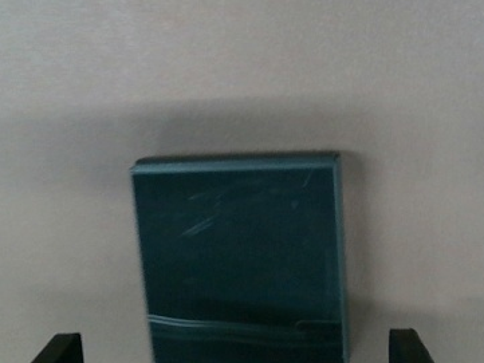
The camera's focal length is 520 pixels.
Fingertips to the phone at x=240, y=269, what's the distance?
2.2 cm
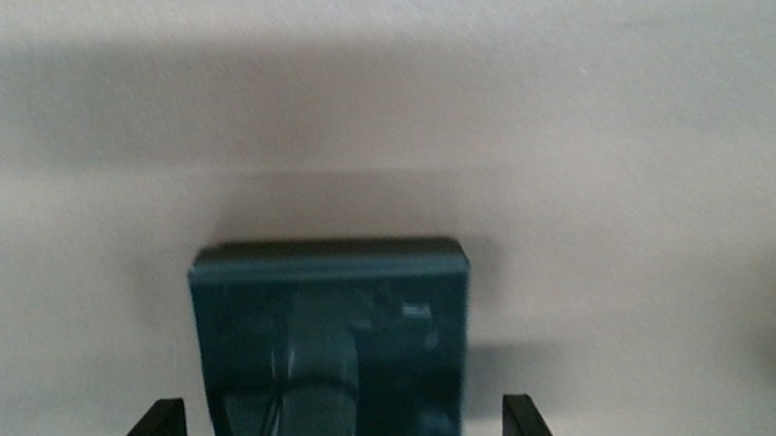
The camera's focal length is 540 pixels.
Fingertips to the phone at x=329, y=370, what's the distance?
2.9 cm
